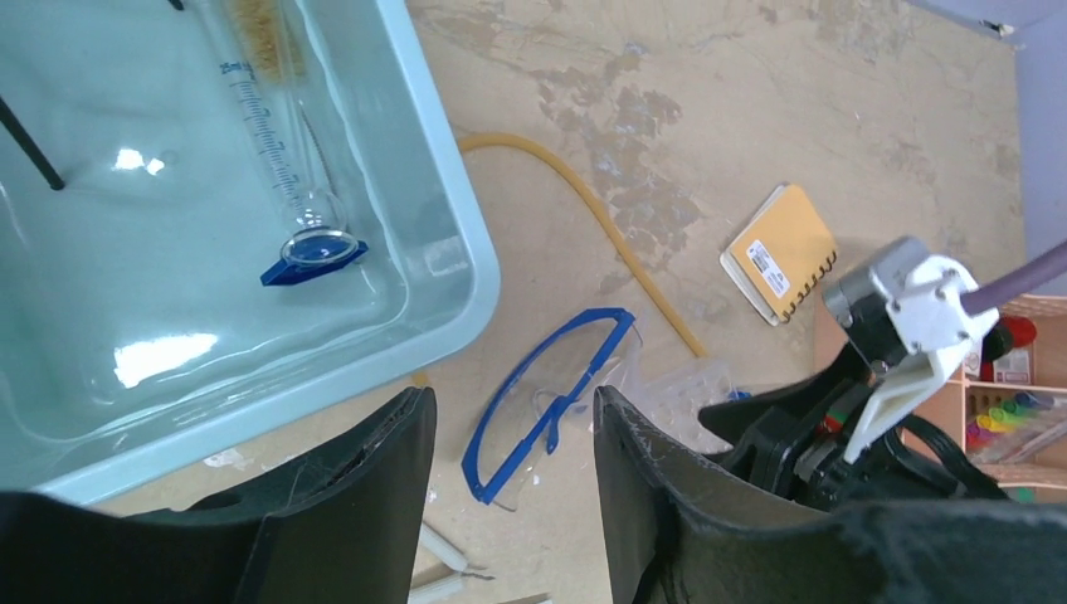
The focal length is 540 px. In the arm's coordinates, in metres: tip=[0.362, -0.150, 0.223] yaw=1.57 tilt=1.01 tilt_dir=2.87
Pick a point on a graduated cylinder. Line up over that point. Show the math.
Graduated cylinder: at (283, 139)
Where the gripper would land: (395, 385)
Gap right in the image ≈ -0.071 m
Gap up in the image ≈ 0.142 m
Image right, in the arm's axes = (cos(yaw), sin(yaw)) = (cos(1.57), sin(1.57)) = (0.001, 1.000)
Image up, in the arm's axes = (-sin(yaw), cos(yaw)) = (-1.000, 0.001)
Move = gap right × image right + gap up × image up = -0.071 × (0.001, 1.000) + 0.142 × (-1.000, 0.001) = (-0.142, -0.071) m
Target = tip + move = (0.362, -0.150) + (-0.142, -0.071) = (0.220, -0.221) m
Distance to move = √((-0.142)² + (-0.071)²) = 0.159 m
Already lined up (within 0.02 m)? 0.159 ≥ 0.02, so no
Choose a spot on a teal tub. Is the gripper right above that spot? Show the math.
Teal tub: at (441, 189)
Where the gripper would land: (395, 385)
Gap right in the image ≈ -0.007 m, after correcting for the viewing angle (in raw pixels, the point is right of the landing spot)
Gap up in the image ≈ 0.078 m
Image right, in the arm's axes = (cos(yaw), sin(yaw)) = (cos(1.57), sin(1.57)) = (0.001, 1.000)
Image up, in the arm's axes = (-sin(yaw), cos(yaw)) = (-1.000, 0.001)
Move = gap right × image right + gap up × image up = -0.007 × (0.001, 1.000) + 0.078 × (-1.000, 0.001) = (-0.078, -0.007) m
Target = tip + move = (0.362, -0.150) + (-0.078, -0.007) = (0.284, -0.157) m
Distance to move = √((-0.078)² + (-0.007)²) = 0.078 m
Lined up (within 0.02 m)? 0.078 ≥ 0.02, so no
